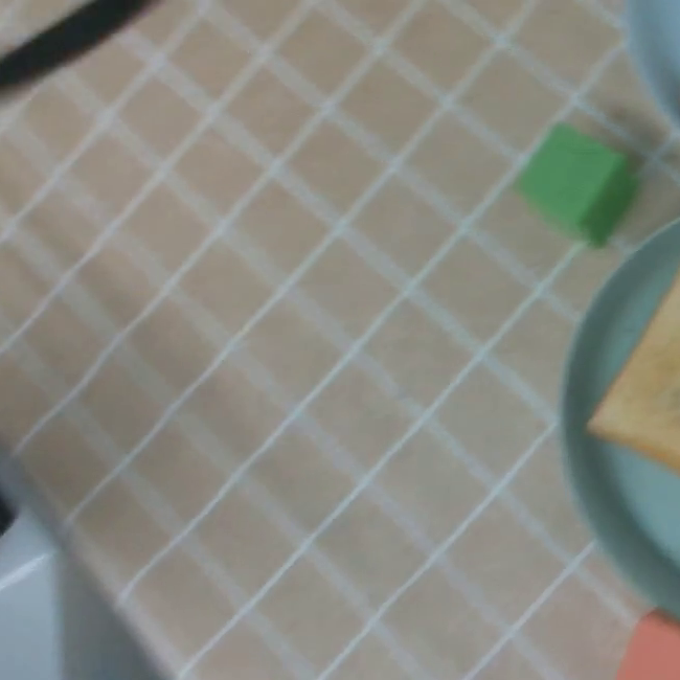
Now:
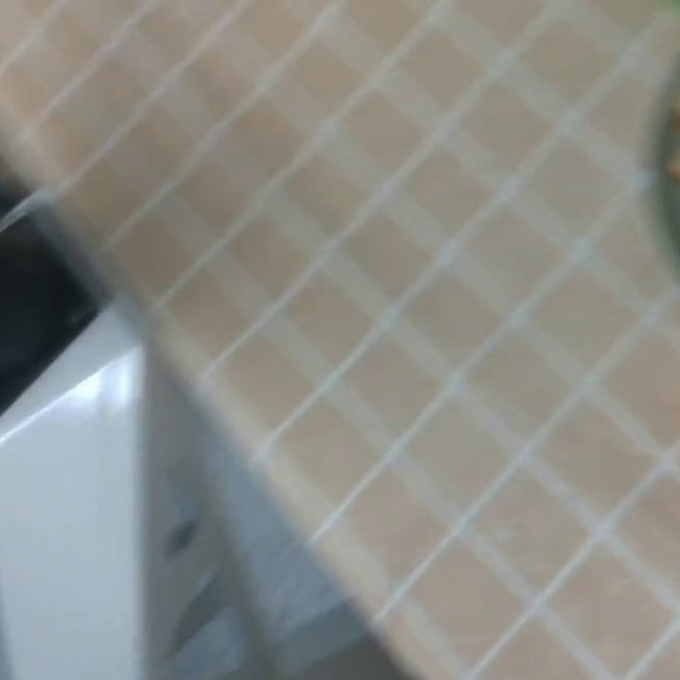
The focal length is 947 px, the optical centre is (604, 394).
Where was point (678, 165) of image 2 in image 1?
[596, 422]
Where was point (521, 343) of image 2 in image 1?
[442, 584]
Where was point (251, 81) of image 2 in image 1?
[161, 275]
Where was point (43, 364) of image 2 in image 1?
out of view
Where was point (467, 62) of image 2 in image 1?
[385, 272]
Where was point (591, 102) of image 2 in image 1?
[512, 326]
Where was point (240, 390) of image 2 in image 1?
[155, 617]
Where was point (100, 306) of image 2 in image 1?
[10, 515]
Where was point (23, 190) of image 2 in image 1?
out of view
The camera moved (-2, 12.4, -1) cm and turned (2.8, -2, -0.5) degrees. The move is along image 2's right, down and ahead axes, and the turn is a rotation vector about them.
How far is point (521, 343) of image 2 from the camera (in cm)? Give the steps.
Same point in image 1: (442, 584)
Lens distortion: small
Corrected for the turn = (442, 584) rotated by (-2.8, 2, 0.5) degrees = (472, 630)
Parallax in y = 630 - 343 = 287 px
Pixels from centre = 630 - 394 = 236 px
Depth = (focal length * move down - pixels from centre * move ahead) / parallax = (947 * 12.4 - 236 * (-1)) / 287 = (11742.8 - (-236)) / 287 = 11978.8 / 287 = 41.7 cm
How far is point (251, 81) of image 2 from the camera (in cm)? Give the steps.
Same point in image 1: (161, 275)
Lens distortion: small
Corrected for the turn = (161, 275) rotated by (-2.8, 2, 0.5) degrees = (204, 320)
Parallax in y = 320 - 81 = 239 px
Pixels from centre = 320 - 394 = -74 px
Depth = (focal length * move down - pixels from centre * move ahead) / parallax = (947 * 12.4 - (-74) * (-1)) / 239 = (11742.8 - 74) / 239 = 11668.8 / 239 = 48.8 cm
